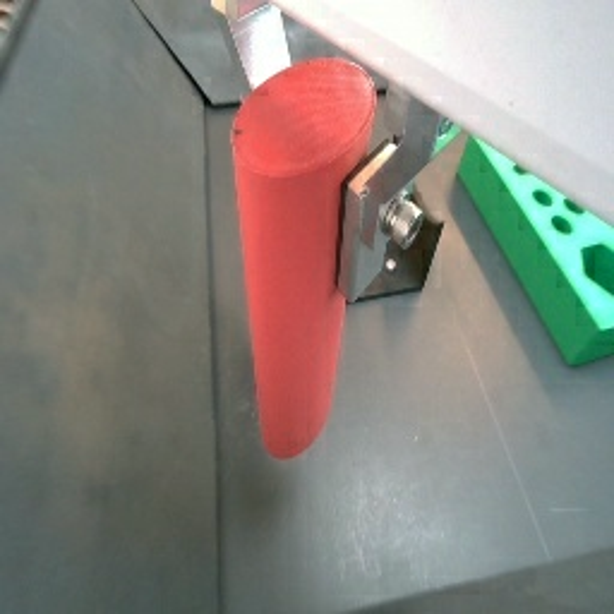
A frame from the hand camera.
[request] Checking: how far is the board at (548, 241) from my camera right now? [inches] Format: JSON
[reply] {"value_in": 14.6}
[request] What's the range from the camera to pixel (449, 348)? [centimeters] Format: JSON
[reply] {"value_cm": 37.0}
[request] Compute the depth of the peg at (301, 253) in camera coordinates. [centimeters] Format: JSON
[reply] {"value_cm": 11.7}
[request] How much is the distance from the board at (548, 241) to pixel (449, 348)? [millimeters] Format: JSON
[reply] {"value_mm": 128}
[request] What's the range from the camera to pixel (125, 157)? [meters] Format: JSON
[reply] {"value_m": 0.375}
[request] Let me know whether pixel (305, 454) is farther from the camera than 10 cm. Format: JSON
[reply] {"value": true}
